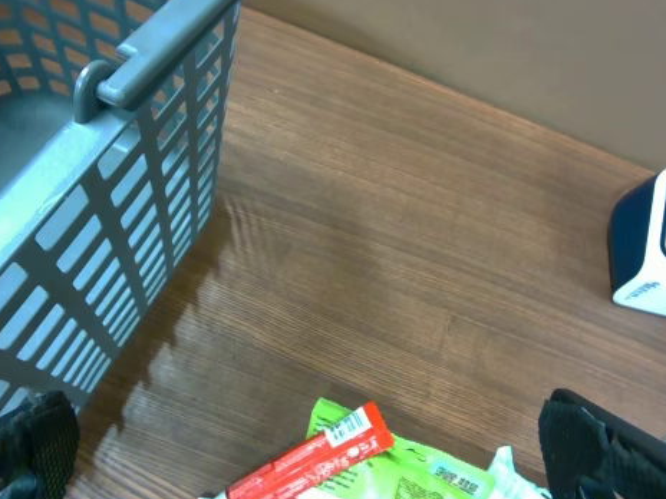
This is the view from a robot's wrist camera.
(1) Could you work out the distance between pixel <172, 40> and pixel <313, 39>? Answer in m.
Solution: about 0.447 metres
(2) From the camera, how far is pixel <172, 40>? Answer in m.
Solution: about 0.168 metres
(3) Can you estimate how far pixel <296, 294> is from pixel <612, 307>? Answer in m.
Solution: about 0.318 metres
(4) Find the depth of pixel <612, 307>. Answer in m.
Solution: about 0.477 metres
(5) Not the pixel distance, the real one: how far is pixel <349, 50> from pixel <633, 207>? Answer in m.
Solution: about 0.360 metres
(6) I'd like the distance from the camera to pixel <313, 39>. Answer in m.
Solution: about 0.575 metres
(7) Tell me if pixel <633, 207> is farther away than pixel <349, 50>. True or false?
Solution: false
